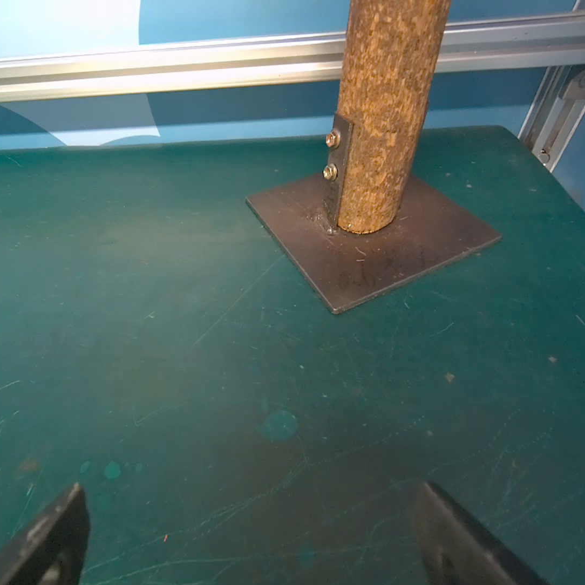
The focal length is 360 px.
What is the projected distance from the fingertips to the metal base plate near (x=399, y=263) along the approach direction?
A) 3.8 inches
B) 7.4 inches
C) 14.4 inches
B
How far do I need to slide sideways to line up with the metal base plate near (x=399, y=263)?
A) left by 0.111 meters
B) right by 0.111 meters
B
